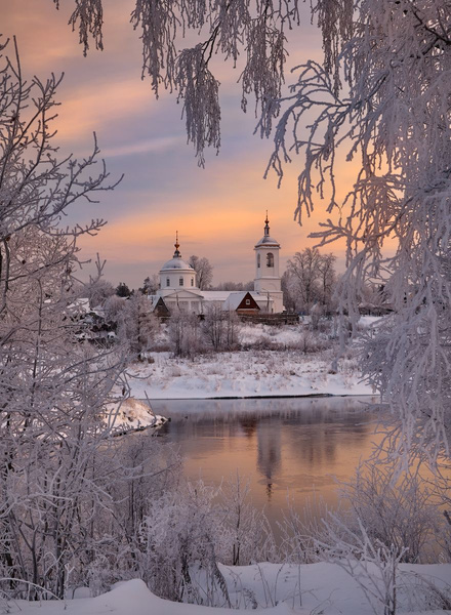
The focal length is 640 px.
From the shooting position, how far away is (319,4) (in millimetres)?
6145

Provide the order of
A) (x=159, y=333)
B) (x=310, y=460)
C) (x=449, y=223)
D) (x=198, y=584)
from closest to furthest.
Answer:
1. (x=449, y=223)
2. (x=198, y=584)
3. (x=310, y=460)
4. (x=159, y=333)

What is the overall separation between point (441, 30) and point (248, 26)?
2.03 m

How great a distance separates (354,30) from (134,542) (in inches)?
202

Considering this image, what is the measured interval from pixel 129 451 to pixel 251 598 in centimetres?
404

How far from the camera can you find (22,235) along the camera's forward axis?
21.5 feet

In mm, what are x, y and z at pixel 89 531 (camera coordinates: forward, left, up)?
(6078, 1280, -2111)

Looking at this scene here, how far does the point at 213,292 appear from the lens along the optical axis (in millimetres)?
77125

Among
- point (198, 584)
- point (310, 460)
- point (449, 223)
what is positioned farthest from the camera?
point (310, 460)

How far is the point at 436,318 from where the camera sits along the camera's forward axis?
3488 millimetres

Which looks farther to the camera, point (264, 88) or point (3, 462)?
point (264, 88)

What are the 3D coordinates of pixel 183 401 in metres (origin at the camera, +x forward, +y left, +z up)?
(26.81, 1.73, -3.90)

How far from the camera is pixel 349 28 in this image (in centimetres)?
604

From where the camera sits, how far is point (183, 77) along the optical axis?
584 centimetres

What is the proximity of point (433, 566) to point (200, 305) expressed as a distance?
2639 inches

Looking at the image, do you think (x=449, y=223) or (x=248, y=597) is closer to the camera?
(x=449, y=223)

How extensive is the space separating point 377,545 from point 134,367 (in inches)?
951

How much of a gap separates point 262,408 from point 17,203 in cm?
2046

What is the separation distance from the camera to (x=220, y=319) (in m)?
40.7

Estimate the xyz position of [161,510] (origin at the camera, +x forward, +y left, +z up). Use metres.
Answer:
(5.36, 0.53, -1.69)

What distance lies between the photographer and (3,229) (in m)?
4.51

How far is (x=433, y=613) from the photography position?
378 cm

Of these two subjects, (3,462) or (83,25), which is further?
(83,25)
